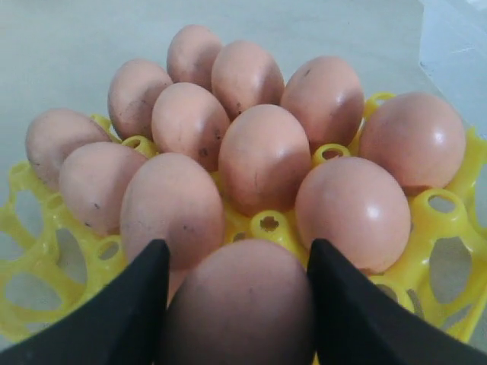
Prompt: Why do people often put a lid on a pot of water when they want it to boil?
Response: The lid keeps heat in, so the water boils sooner.

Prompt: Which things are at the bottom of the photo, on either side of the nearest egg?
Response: Two dark gripper fingers

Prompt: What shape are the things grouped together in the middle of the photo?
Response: They are rounded ovals.

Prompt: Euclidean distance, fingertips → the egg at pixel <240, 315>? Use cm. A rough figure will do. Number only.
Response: 3

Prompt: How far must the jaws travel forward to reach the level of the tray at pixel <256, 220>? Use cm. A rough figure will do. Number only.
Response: 3

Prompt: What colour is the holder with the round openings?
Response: Bright yellow

